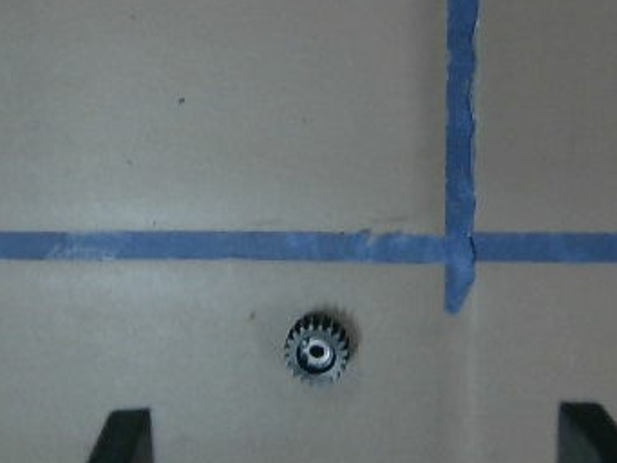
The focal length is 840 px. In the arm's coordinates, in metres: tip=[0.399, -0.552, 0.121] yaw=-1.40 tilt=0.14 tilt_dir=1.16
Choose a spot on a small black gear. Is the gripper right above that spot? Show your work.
Small black gear: pixel (315, 340)
Spot straight below the gripper: (371, 294)
Offset right in the picture ≈ -0.019 m
Offset up in the picture ≈ -0.014 m
Picture right, in the arm's axes = (cos(yaw), sin(yaw)) = (cos(-1.40), sin(-1.40)) = (0.170, -0.985)
Picture up, in the arm's axes = (-sin(yaw), cos(yaw)) = (0.985, 0.170)
Move = offset right × picture right + offset up × picture up = -0.019 × (0.170, -0.985) + (-0.014) × (0.985, 0.170) = (-0.017, 0.016) m
Goal = tip + move = (0.399, -0.552) + (-0.017, 0.016) = (0.382, -0.536) m
Distance to move = √((-0.017)² + 0.016²) = 0.023 m
Lined up (within 0.02 m)? 0.023 ≥ 0.02, so no
